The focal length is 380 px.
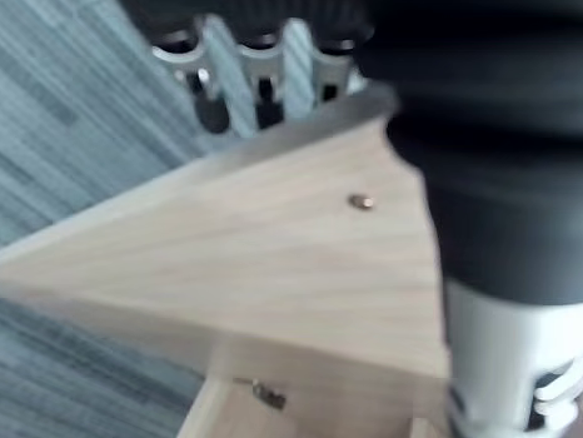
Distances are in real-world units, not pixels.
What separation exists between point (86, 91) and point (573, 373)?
2.532 ft

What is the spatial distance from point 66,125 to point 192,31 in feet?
2.120

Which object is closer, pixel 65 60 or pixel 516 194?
pixel 516 194

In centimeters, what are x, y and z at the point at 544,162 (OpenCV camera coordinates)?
(3.0, -0.7, 4.2)

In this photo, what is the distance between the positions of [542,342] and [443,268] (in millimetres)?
19

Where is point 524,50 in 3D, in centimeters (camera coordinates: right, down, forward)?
(2.4, -1.8, 3.7)

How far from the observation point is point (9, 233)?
0.578m

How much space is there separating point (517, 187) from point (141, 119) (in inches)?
30.79

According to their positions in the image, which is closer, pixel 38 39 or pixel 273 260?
pixel 273 260

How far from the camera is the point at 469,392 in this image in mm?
77

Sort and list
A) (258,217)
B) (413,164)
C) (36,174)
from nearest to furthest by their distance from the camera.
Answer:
(413,164), (258,217), (36,174)

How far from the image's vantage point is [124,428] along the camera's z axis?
0.646 m

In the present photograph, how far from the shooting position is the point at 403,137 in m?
0.059

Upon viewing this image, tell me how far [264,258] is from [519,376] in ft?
0.431

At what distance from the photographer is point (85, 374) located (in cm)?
62.0

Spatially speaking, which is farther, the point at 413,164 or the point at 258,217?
the point at 258,217

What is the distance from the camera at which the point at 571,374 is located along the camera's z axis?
0.216 feet

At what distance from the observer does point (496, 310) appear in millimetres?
60

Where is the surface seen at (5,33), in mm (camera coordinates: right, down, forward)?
(-433, -284, 607)

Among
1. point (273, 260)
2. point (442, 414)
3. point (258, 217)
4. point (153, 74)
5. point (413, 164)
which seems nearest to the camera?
point (413, 164)

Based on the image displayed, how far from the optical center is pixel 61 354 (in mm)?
602

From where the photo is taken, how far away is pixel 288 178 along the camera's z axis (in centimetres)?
12.8

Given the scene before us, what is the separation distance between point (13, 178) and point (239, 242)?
56.7 centimetres
